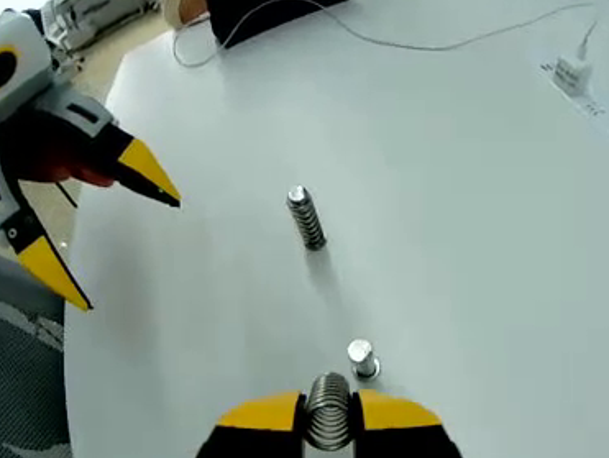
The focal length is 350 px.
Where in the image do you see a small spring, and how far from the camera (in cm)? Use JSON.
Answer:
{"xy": [327, 409], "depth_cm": 10.0}

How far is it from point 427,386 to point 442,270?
8.0 centimetres

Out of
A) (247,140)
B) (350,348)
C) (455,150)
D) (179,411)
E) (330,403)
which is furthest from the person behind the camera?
(247,140)

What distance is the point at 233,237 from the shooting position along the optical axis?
0.275 metres

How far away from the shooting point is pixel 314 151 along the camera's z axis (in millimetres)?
305

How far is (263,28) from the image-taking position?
1.554 ft

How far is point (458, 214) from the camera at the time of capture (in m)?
0.241

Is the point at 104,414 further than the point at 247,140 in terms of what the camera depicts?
No

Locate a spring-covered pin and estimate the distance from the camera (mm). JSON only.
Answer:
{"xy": [309, 220], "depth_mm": 224}

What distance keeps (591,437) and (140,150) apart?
1.112 ft

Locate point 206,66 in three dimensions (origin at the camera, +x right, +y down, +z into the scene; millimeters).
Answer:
(-147, -236, 452)

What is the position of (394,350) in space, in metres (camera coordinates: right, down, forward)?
(0.056, 0.076, 0.201)

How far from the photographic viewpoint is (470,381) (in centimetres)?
17.9

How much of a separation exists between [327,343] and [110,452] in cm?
19.5

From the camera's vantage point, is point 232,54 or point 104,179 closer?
point 104,179

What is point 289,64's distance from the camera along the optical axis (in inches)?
15.74

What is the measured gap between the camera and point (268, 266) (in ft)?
0.831

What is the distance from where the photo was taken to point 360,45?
39.5 cm

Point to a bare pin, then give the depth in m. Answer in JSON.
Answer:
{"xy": [365, 357], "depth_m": 0.149}

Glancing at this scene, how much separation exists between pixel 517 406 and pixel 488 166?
19.0 centimetres
